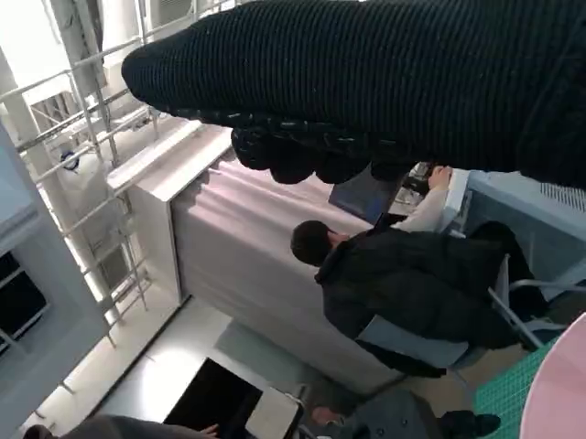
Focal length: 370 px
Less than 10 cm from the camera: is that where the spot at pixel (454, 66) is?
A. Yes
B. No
A
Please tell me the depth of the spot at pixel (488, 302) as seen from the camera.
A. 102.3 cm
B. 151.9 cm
A
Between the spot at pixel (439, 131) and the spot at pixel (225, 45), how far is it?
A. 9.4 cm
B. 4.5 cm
B
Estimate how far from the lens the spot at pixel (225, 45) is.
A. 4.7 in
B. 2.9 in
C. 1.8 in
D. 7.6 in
B
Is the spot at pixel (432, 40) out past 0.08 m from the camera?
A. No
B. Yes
A
